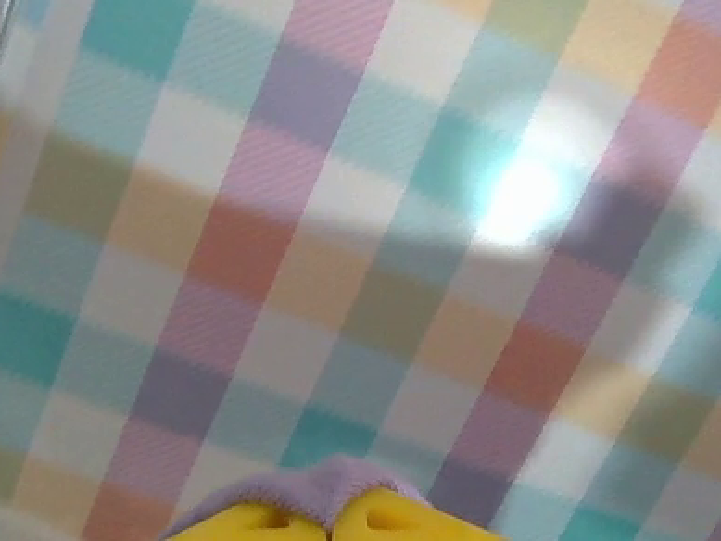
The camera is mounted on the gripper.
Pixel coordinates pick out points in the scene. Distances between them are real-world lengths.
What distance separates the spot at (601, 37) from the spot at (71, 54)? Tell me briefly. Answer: About 0.517 m.
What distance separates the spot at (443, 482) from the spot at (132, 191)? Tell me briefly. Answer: About 0.477 m.
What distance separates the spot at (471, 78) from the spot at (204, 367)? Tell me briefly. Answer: About 0.410 m.
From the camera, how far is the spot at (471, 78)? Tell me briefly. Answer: Around 0.721 m.
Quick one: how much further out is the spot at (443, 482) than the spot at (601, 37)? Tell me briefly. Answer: About 0.129 m.
